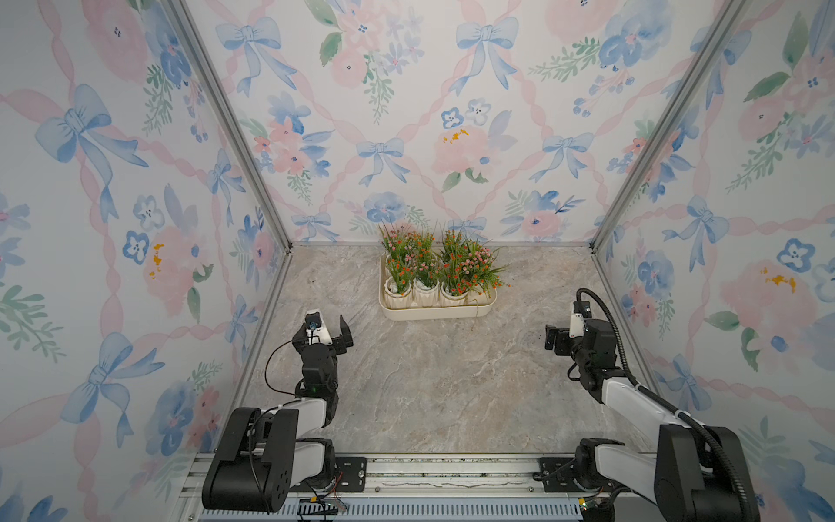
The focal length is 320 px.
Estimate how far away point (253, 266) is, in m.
1.061
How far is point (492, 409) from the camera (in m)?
0.858
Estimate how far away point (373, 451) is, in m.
0.792
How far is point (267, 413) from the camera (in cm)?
49.3
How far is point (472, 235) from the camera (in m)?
1.250
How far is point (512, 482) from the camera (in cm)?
75.3
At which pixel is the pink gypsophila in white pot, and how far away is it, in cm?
(397, 243), 100.1 cm
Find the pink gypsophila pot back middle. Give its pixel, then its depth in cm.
(427, 283), 103.1 cm
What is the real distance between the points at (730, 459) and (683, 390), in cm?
51.8
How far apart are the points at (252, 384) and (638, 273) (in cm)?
121.4
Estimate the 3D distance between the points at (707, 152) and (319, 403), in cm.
107.7
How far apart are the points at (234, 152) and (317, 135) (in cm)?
24.5
